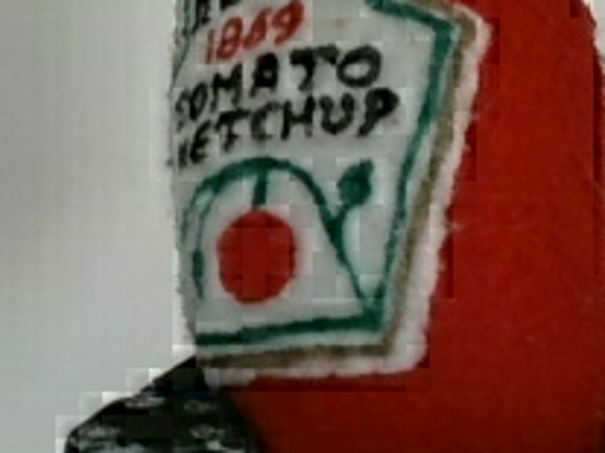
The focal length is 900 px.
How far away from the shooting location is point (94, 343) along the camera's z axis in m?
0.27

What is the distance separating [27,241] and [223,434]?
0.17 m

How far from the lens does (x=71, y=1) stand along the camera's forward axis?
0.28 metres

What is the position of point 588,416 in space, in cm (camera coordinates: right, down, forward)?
(3.9, 2.6, 13.2)

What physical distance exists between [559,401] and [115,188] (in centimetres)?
17.3

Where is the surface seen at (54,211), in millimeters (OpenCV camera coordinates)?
(-76, -4, 270)

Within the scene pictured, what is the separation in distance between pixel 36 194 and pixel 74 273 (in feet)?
0.09

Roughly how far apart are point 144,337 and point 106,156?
0.06m

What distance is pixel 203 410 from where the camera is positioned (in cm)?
12.8

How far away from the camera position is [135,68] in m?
0.28

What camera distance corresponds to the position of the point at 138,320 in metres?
0.27

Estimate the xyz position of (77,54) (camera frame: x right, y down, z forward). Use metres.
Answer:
(-0.070, -0.054, 0.275)

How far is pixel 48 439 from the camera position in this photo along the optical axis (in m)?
0.26

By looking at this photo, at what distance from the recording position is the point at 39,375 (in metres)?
0.27

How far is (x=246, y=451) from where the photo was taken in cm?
11.8

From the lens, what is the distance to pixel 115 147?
0.27 m

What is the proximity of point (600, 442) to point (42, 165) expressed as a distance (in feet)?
0.63

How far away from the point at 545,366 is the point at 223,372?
4.5 cm
